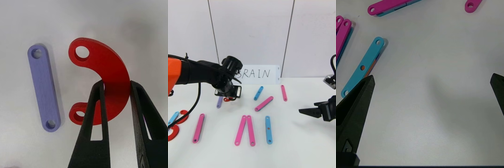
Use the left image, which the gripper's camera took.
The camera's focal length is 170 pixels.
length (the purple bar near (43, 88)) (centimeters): 8.8
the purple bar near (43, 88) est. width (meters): 0.020
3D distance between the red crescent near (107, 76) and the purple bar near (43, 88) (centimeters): 7.9
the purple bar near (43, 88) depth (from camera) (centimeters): 16.8
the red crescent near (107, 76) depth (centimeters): 12.1
